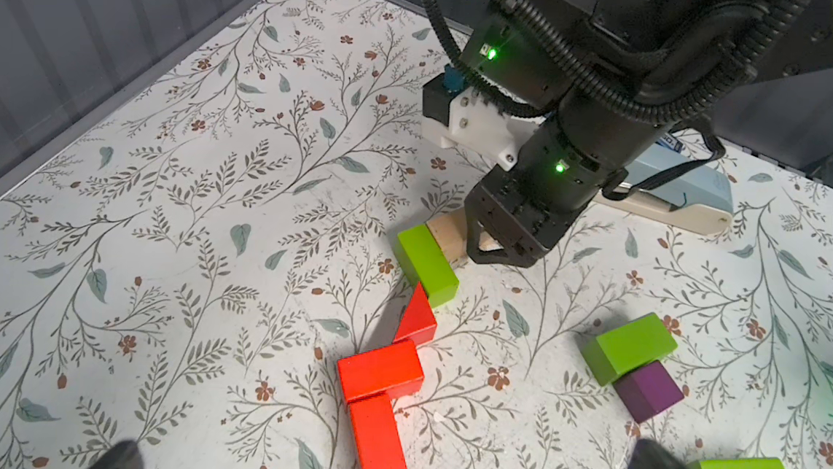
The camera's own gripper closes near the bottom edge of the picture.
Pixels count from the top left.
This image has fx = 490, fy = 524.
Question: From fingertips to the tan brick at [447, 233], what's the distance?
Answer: 13.4 inches.

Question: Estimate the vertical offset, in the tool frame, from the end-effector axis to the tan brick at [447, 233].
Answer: 5.6 inches down.

